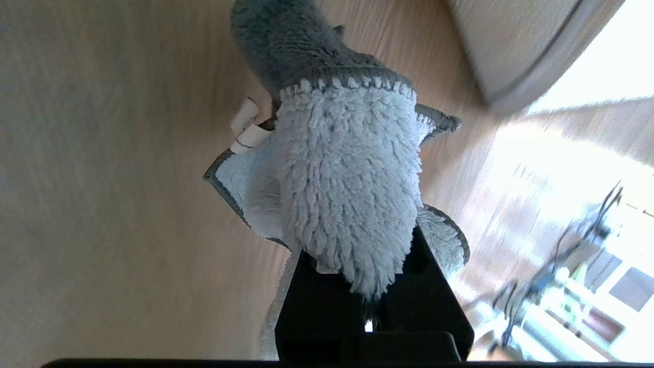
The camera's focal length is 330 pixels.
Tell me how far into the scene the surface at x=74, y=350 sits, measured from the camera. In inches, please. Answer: 9.6 in
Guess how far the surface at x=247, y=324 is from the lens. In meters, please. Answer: 0.366 m
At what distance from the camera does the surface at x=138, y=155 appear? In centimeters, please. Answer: 20.2 cm
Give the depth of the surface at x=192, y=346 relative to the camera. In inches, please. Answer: 13.0 in
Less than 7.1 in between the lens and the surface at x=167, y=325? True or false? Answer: False
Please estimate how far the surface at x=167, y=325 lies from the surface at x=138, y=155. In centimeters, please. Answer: 17.0 cm
